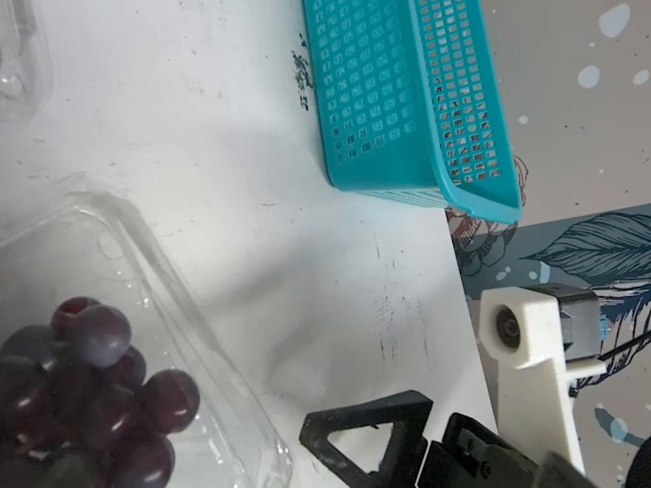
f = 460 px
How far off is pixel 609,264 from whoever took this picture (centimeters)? About 57.1 centimeters.
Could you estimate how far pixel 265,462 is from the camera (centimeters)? That's 27.0 centimeters.
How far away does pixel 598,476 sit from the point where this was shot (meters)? Close to 0.623 meters.
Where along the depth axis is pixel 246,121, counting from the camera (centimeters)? It's about 30.6 centimeters away.
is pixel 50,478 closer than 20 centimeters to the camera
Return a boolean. true
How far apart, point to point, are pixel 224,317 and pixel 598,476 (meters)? Somewhere around 0.596 meters.
